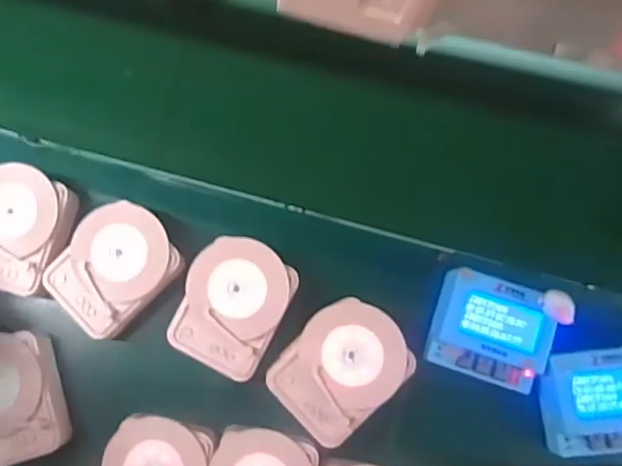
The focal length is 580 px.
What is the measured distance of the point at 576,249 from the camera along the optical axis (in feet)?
2.469

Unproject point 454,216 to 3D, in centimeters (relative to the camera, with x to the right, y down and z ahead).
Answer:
(19.1, -2.3, 85.4)

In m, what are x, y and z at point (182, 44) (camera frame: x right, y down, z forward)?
(-0.204, -0.296, 0.886)

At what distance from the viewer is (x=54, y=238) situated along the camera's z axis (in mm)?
575

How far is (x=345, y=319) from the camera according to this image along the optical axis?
582mm

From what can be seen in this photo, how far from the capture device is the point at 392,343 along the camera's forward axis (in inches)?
22.91

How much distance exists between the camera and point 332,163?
930mm

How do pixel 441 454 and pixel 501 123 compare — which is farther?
pixel 501 123

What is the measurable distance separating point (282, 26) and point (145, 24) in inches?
8.23

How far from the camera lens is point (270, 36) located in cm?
90.1

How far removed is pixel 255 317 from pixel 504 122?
448 millimetres

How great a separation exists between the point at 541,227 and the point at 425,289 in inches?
8.88

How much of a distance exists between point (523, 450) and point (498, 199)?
1.090 feet

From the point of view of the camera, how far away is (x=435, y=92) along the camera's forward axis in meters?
0.861

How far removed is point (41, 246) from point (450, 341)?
0.424m

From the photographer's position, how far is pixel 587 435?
593 mm

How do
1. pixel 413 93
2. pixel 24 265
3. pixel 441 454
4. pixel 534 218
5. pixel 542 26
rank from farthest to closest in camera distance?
pixel 413 93
pixel 534 218
pixel 441 454
pixel 24 265
pixel 542 26

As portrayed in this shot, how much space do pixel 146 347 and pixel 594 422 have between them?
1.751 feet

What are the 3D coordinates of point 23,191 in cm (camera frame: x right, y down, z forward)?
(-30.5, -4.5, 57.0)

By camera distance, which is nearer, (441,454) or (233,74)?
(441,454)

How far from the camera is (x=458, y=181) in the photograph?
0.852 metres

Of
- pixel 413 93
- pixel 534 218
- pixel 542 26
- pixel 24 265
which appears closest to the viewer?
pixel 542 26

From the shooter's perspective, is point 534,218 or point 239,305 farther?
point 534,218
